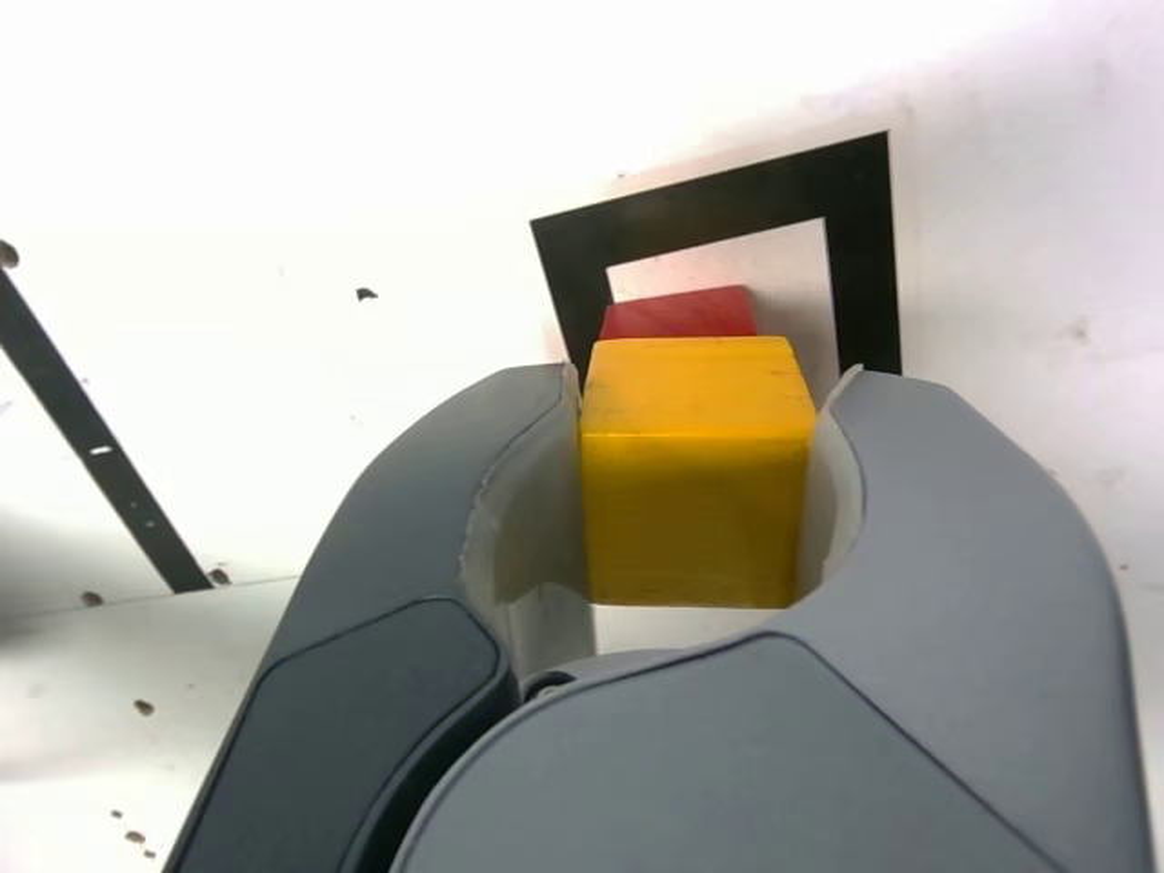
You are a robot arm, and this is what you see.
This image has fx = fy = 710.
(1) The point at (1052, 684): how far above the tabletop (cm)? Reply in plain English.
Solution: It's 16.0 cm up.
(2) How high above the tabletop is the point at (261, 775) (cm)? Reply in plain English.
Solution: It's 16.8 cm up.
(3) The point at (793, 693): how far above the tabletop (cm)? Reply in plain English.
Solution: It's 16.2 cm up.
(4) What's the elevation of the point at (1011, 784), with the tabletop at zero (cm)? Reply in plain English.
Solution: It's 16.9 cm up.
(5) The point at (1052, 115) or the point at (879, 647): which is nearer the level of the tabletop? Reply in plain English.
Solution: The point at (1052, 115) is lower.
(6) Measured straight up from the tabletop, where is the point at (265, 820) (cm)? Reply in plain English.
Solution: Its height is 17.2 cm.
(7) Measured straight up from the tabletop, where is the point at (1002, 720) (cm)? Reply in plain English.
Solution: It's 16.4 cm up.
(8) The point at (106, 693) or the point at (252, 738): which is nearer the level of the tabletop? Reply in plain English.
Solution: It's the point at (106, 693).
